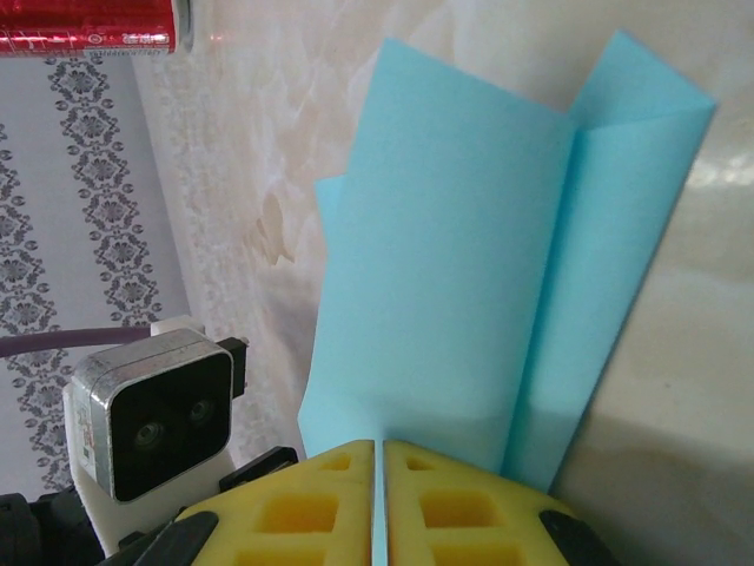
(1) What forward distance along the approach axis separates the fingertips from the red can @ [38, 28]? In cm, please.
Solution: 15.9
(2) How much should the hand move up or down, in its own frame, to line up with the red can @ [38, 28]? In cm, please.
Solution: 8.7 up
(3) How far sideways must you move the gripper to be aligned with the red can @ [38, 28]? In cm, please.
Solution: 14.6 left
